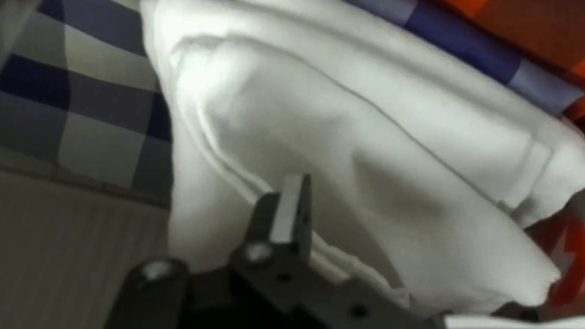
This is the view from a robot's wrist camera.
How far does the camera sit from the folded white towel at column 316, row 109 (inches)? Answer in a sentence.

The distance from the camera to the folded white towel at column 316, row 109 is 7.2 inches.

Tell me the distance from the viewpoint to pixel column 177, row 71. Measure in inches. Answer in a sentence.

The distance between the lens and pixel column 177, row 71 is 7.5 inches.

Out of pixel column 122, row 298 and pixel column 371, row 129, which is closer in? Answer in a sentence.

Measured from the camera, the closer of pixel column 122, row 298 and pixel column 371, row 129 is pixel column 122, row 298.

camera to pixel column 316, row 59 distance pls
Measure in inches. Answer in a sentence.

Pixel column 316, row 59 sits 7.2 inches from the camera.

